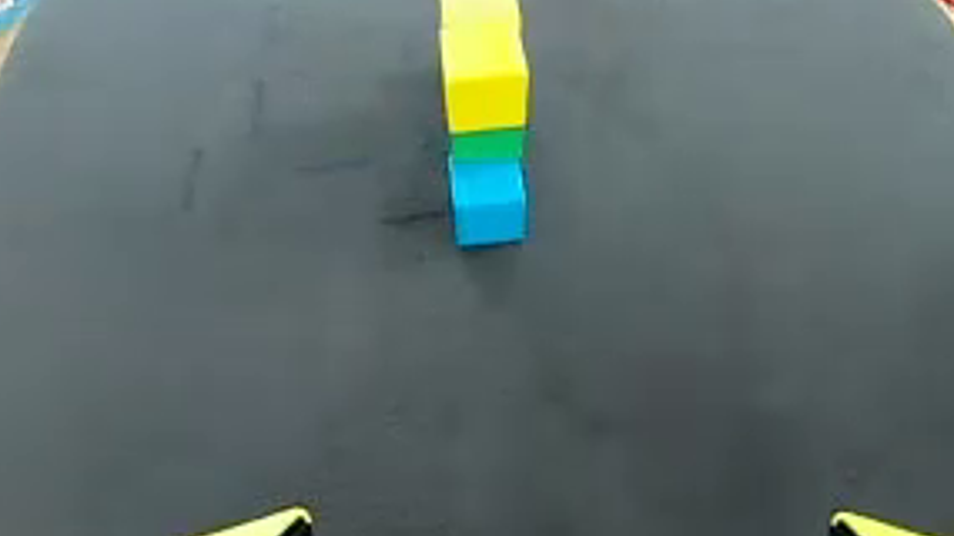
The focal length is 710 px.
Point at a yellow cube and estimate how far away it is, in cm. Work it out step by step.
Location: (480, 51)
Edge pixels: (443, 79), (526, 73)
Apparent size = √((526 − 443)² + (79 − 73)²) = 83 px
Physical size ≈ 3.1 cm
Distance from the camera = focal length × physical size / apparent size = 710 × 3.1 / 83 = 26.5 cm
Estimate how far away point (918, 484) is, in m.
0.271
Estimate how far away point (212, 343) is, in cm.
28.3
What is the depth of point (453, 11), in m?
0.269
